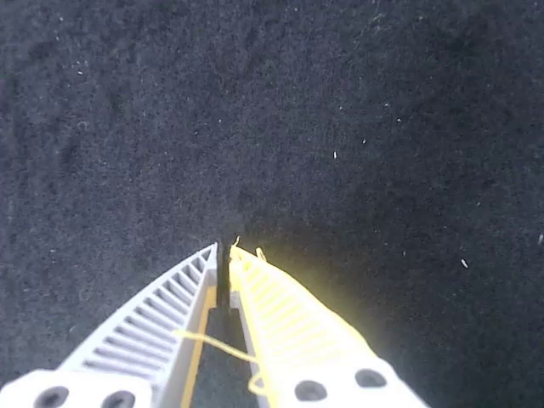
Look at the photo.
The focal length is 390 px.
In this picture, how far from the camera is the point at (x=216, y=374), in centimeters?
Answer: Somewhere near 12.9cm.
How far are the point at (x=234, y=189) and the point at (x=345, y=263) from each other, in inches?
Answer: Somewhere around 1.8in.
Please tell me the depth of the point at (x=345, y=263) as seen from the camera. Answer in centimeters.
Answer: I'd estimate 13.1cm.
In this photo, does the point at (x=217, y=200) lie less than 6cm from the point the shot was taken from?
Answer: No
